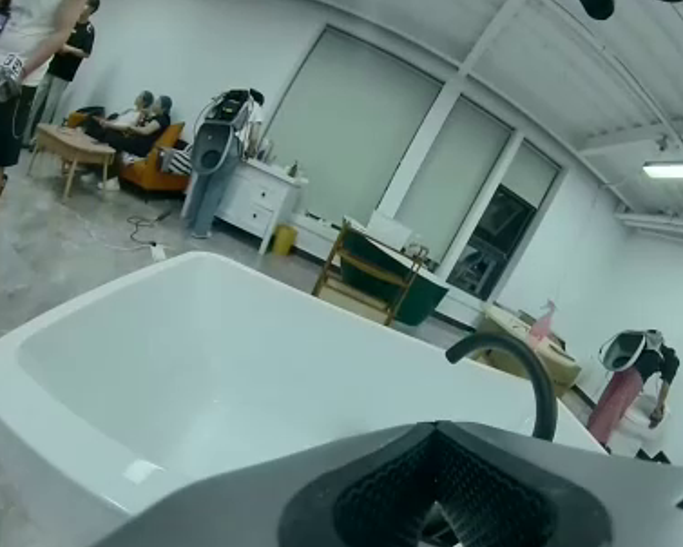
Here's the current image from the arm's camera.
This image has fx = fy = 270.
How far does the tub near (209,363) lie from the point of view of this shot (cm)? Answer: 88.0 centimeters
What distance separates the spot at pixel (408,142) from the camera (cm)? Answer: 285.3 centimeters
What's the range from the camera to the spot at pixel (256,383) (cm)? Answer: 89.5 centimeters
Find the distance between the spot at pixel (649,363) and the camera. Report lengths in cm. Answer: 112.3 centimeters
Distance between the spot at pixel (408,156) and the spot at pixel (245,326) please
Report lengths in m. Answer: 2.600 meters
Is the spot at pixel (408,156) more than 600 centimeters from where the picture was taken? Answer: no
